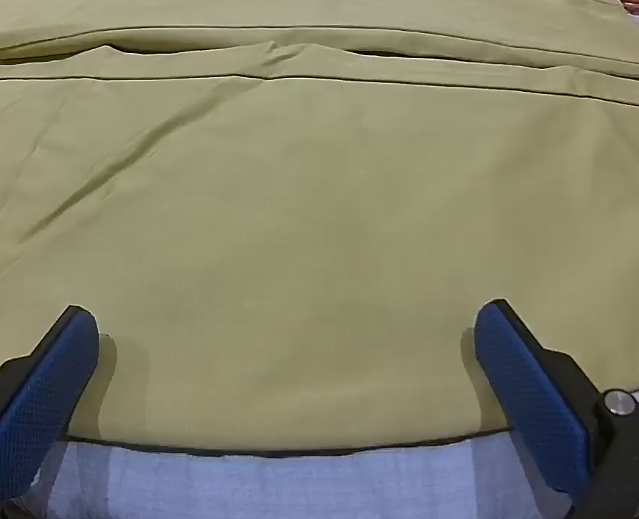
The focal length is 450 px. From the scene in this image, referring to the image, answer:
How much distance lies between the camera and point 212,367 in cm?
11.7

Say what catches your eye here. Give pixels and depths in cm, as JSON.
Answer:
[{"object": "bed", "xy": [259, 504], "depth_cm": 9.6}]

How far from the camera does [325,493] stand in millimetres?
99

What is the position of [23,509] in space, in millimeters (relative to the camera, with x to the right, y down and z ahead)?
(-72, 68, 85)

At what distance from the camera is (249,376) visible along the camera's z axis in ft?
0.38

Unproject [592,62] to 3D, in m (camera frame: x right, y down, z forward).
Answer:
(0.185, -0.120, 0.242)

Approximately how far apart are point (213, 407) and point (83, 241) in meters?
0.07

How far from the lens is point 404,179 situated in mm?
168

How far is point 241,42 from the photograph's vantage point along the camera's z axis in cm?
22.8

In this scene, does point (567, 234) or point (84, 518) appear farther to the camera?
point (567, 234)

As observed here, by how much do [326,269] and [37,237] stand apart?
99 millimetres

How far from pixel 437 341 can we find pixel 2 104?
232 millimetres

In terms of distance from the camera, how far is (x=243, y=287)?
0.13 meters

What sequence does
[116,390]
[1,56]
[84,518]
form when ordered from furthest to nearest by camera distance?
[1,56] > [116,390] > [84,518]

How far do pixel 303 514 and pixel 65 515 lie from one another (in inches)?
2.27

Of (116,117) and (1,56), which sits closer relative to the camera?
(116,117)

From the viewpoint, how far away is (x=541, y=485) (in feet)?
0.32

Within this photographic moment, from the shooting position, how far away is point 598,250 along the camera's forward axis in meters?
0.15
